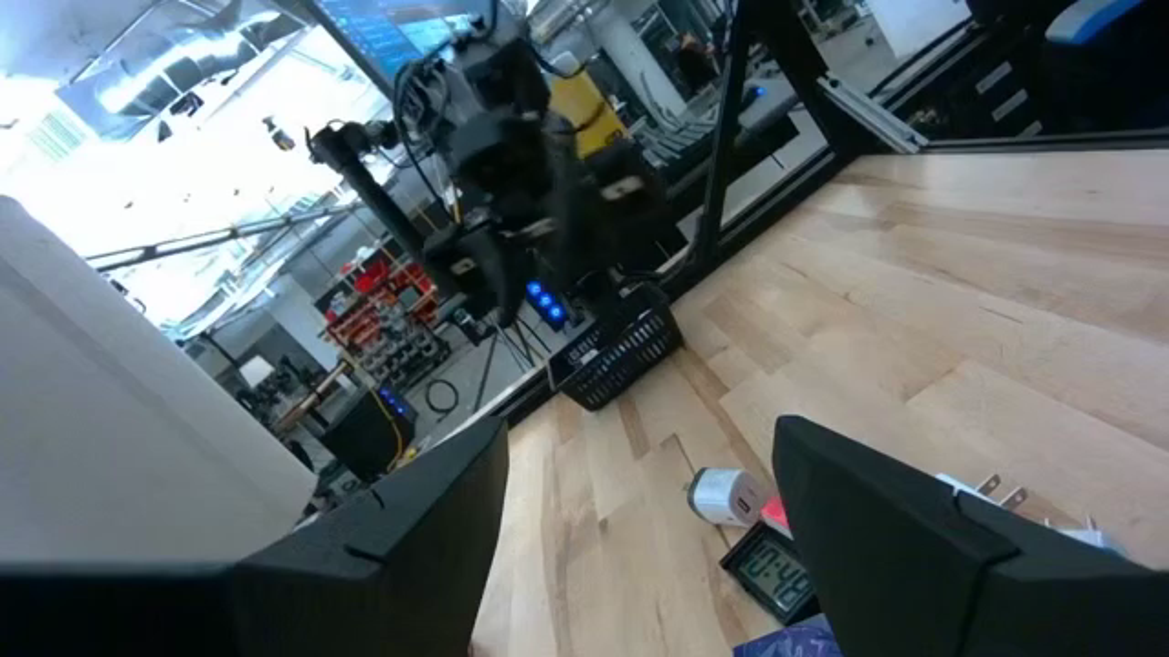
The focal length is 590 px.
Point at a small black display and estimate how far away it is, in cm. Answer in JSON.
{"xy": [760, 563], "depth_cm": 30.3}
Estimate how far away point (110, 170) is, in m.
3.44
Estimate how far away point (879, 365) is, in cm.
38.4
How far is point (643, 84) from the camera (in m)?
4.02
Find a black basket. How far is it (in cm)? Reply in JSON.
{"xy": [627, 344], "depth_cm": 61.4}
